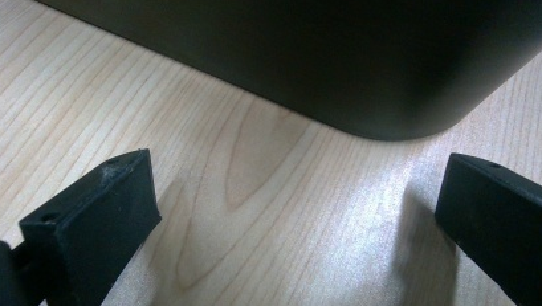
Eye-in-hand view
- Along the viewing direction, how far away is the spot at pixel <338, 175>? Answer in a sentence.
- The spot at pixel <338, 175> appears at a camera distance of 10.1 centimetres.
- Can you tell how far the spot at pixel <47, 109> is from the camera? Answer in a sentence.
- The distance from the camera to the spot at pixel <47, 109> is 11.1 centimetres.
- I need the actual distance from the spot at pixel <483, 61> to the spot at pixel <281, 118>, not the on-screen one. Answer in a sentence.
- The vector from the spot at pixel <483, 61> to the spot at pixel <281, 118> has a length of 6.3 centimetres.
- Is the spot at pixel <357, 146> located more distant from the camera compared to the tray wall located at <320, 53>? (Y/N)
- Y.
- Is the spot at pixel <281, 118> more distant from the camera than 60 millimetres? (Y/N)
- Y.
